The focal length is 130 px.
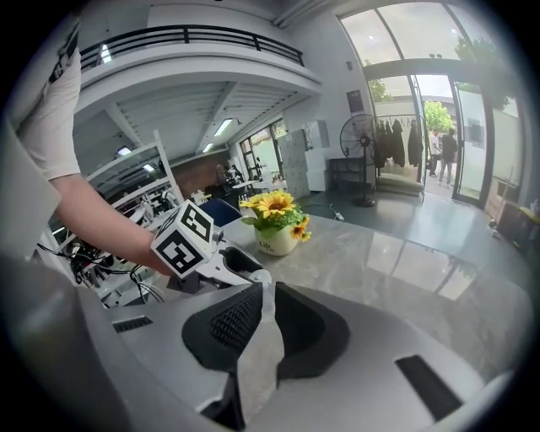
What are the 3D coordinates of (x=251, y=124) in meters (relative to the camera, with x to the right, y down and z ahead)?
(-0.726, -3.623, 4.106)

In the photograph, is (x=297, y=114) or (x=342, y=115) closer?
(x=342, y=115)

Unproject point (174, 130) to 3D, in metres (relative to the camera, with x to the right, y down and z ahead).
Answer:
(-2.563, -2.396, 2.474)

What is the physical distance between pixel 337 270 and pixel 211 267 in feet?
0.858

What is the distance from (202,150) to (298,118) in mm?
4174

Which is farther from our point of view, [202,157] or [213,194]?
[202,157]

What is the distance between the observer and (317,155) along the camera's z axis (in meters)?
2.656

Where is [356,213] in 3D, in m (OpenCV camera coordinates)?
(1.351, -0.107, 1.757)

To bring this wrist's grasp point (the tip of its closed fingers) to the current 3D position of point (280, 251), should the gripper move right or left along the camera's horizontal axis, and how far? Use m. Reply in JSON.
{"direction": "right", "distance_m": 0.035}

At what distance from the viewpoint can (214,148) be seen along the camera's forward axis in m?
5.135

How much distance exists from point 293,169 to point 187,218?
12.051ft

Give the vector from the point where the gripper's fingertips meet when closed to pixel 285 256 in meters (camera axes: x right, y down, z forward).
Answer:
(0.050, 0.050, 0.235)

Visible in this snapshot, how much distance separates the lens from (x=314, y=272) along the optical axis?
0.897ft

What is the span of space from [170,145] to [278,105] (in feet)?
12.137

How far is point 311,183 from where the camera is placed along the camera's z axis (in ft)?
10.292

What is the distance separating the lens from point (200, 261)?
148 mm

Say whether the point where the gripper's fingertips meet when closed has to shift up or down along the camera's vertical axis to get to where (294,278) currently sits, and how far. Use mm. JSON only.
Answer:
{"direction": "down", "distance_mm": 82}

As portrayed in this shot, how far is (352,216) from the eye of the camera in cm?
171.1

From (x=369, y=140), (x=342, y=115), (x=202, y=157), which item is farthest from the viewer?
(x=202, y=157)

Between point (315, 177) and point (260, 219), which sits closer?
point (260, 219)

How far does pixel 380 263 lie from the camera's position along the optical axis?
23.1 cm

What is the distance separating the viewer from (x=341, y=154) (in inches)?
102.78

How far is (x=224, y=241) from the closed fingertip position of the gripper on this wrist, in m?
0.164

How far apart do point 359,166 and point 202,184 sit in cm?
588.4

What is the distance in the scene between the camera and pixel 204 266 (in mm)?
173

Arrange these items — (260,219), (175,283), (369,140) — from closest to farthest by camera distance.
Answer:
(175,283), (260,219), (369,140)

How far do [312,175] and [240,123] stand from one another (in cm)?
257.8
